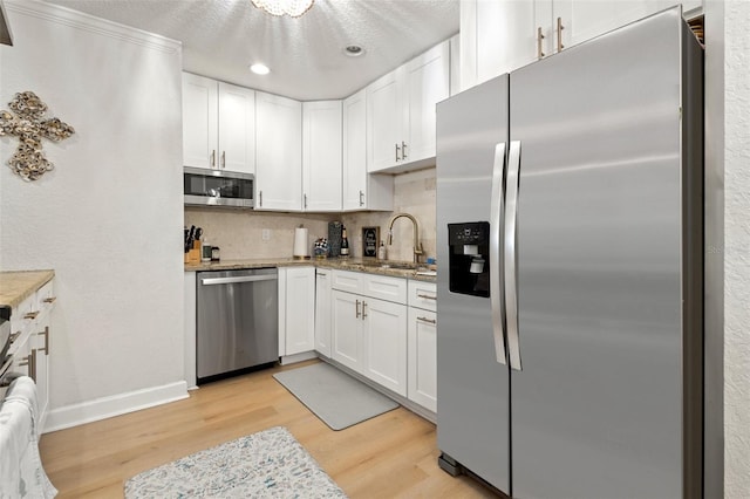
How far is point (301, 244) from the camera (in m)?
3.92
